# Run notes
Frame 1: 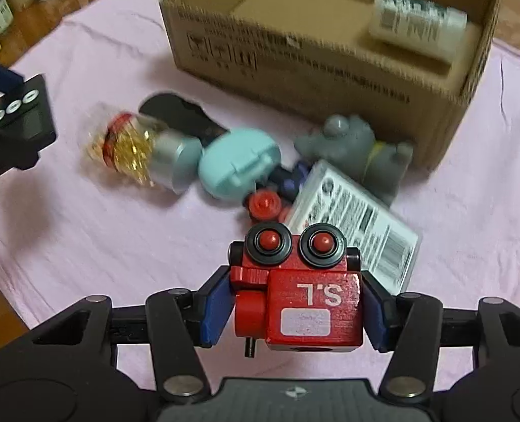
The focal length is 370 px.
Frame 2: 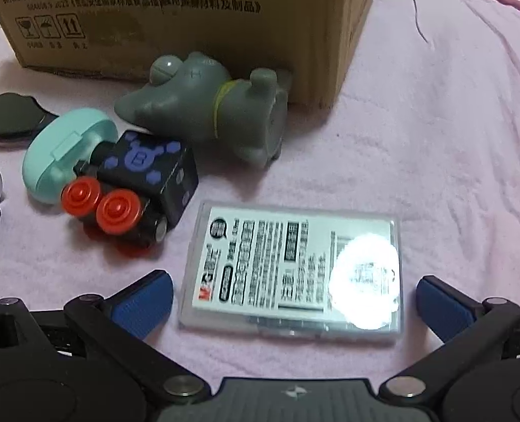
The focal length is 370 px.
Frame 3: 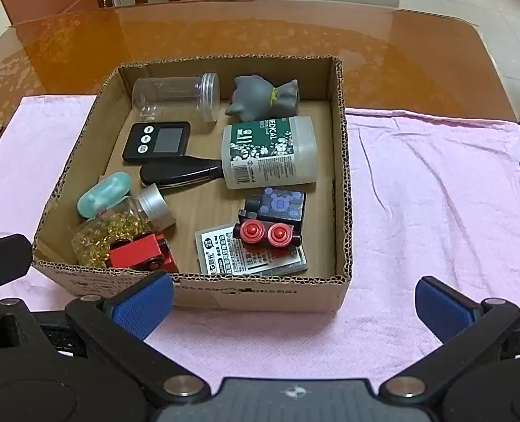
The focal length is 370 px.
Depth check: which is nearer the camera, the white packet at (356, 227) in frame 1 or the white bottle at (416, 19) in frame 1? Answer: The white packet.
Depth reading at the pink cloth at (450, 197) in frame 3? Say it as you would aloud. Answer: Thirty-four centimetres.
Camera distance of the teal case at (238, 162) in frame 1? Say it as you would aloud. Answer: Twenty-five centimetres.
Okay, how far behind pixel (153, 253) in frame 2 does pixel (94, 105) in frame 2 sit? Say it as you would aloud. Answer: Five centimetres.
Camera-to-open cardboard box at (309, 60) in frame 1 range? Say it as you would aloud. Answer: Twenty-three centimetres.
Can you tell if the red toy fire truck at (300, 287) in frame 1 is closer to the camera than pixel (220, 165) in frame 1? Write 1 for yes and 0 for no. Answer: 1
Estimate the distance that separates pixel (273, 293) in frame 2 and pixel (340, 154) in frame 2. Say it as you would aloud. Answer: Eight centimetres.
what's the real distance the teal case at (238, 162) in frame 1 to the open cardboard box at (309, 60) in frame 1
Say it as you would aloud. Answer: Eight centimetres.
